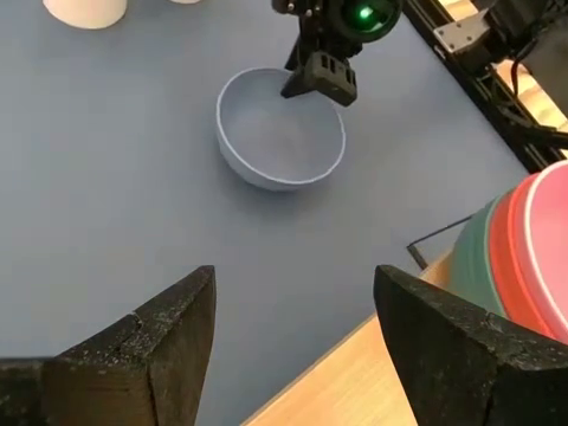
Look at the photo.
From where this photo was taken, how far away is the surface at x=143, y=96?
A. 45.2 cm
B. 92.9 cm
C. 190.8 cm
A.
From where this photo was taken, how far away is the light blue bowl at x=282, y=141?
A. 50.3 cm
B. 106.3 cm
A.
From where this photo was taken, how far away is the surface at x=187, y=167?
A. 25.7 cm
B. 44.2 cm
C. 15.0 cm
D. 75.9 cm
B.
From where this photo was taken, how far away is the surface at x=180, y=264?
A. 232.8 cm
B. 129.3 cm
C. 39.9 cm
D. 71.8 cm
C.
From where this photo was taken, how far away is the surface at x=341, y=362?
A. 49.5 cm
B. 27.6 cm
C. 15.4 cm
B.
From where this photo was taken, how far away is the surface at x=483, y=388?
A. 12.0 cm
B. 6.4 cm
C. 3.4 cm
B.
